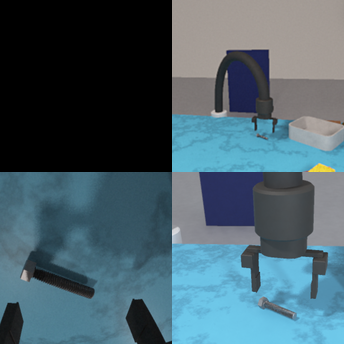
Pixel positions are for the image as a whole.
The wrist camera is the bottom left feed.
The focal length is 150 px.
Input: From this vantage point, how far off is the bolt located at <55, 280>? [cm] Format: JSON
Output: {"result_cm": 11.4}
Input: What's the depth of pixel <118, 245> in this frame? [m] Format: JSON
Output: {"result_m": 0.120}
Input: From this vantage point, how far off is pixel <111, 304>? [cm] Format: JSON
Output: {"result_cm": 15.0}
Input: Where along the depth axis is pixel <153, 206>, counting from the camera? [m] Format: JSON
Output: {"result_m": 0.109}
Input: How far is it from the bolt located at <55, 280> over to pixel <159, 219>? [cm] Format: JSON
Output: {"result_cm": 9.8}
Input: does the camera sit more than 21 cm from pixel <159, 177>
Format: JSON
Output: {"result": false}
